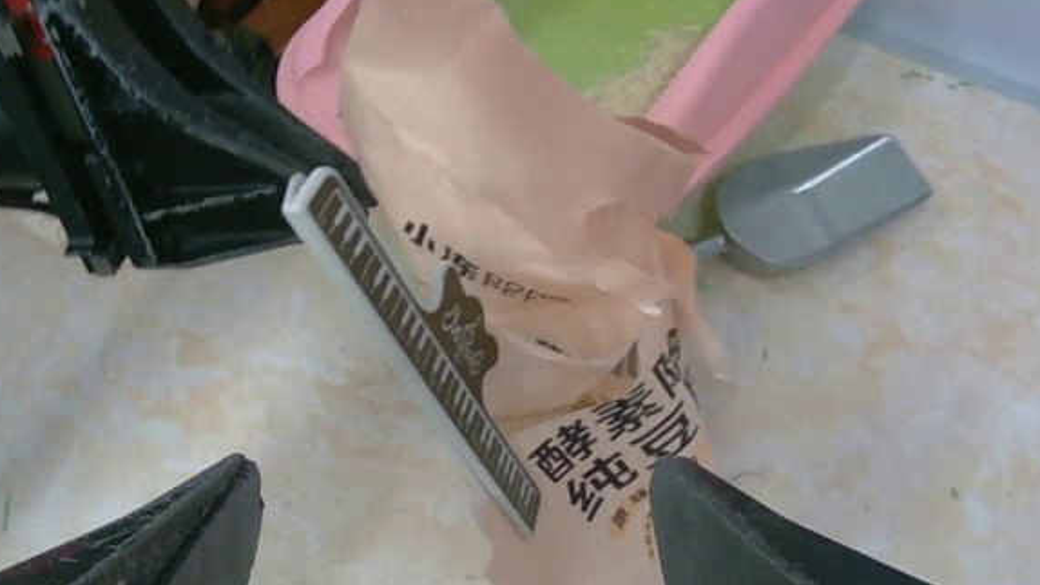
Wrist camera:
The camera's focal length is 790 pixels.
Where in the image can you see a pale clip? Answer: (428, 348)
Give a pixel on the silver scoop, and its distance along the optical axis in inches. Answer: (818, 198), 21 inches
